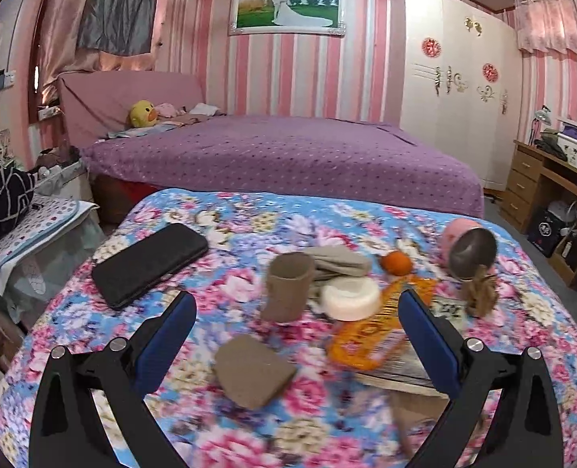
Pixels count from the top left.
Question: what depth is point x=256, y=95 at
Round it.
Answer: It's roughly 2.5 m from the lens.

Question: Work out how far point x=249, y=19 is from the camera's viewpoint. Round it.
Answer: The camera is 2.0 m from point x=249, y=19.

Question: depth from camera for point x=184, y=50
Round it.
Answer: Roughly 2.1 m from the viewpoint.

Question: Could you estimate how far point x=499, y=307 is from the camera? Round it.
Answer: 0.2 m from the camera.

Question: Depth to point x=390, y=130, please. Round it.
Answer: Maybe 1.7 m.

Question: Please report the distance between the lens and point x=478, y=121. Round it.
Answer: Roughly 1.8 m from the viewpoint.

